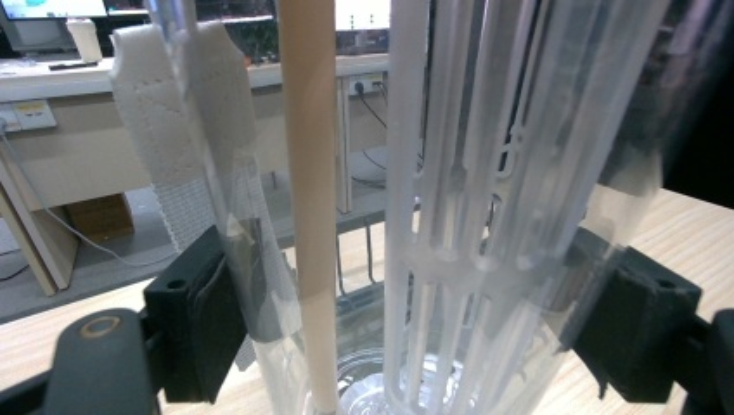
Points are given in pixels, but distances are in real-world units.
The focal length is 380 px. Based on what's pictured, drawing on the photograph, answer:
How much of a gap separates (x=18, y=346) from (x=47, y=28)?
12.197 feet

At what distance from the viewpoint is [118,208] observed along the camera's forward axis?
1.619 metres

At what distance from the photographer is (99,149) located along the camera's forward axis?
1277 millimetres

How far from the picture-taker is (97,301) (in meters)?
0.358

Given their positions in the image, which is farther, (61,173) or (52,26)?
(52,26)

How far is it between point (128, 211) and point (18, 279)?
443 mm

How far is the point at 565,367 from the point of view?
27.3 cm

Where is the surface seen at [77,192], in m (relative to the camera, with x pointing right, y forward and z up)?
(-1.012, 1.299, 0.053)

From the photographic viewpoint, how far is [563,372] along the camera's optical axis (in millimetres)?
269

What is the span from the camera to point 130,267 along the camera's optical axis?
146.4 cm

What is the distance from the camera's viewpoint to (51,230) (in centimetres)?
134.7

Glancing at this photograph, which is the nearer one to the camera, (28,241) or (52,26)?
(28,241)

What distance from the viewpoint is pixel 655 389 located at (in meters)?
0.071

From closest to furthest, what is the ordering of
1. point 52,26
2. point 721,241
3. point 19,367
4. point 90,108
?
point 19,367 < point 721,241 < point 90,108 < point 52,26

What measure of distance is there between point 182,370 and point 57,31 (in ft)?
13.153

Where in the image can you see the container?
(450,173)

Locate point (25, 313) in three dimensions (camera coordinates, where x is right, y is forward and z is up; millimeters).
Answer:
(-1136, 1239, -352)

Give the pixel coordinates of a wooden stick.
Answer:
(310, 199)

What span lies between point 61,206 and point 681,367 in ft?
6.139
